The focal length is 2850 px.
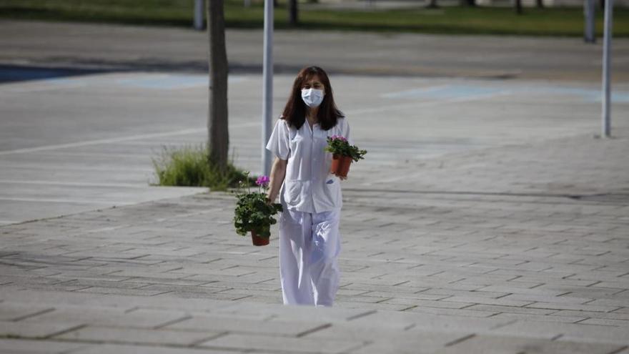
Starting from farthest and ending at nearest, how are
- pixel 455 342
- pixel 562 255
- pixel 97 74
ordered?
1. pixel 97 74
2. pixel 562 255
3. pixel 455 342

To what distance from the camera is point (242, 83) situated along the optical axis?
63.6 metres

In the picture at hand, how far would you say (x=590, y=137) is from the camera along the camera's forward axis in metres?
42.8

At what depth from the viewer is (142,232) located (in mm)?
24578

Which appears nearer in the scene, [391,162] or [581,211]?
[581,211]

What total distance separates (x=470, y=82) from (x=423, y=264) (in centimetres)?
4529

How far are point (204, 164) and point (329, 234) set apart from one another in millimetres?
14676

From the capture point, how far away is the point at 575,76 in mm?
70062

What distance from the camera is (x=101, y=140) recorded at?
40.8 metres

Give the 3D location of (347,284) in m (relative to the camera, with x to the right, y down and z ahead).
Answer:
(0.24, 0.76, 20.16)

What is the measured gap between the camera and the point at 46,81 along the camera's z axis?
63.0m

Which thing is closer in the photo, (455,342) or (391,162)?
(455,342)

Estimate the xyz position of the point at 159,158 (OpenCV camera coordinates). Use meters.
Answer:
(-1.96, -0.24, 36.12)

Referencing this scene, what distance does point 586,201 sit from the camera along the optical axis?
2903 centimetres

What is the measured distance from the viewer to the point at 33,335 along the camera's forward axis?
14.1m

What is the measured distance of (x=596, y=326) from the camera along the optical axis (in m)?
16.6

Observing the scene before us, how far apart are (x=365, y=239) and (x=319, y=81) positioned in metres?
7.33

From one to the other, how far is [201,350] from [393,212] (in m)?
14.2

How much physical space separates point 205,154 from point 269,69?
4.06 ft

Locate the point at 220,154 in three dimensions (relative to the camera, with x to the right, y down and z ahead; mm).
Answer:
(-1048, -247, 31734)

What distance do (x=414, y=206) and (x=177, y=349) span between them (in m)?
15.0

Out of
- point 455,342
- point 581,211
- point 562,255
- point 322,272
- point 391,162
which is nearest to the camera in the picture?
point 455,342

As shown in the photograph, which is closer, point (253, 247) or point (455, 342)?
point (455, 342)
